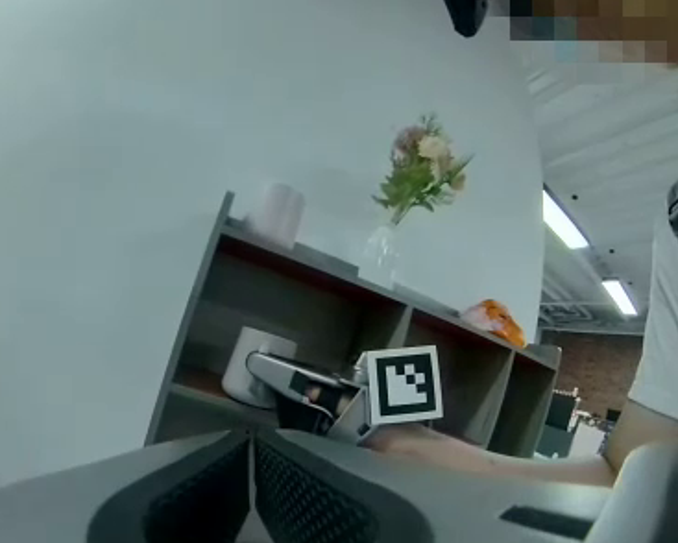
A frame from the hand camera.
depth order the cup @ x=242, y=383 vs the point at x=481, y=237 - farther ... point at x=481, y=237
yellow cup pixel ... Not in view.
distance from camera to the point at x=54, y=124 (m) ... 0.341
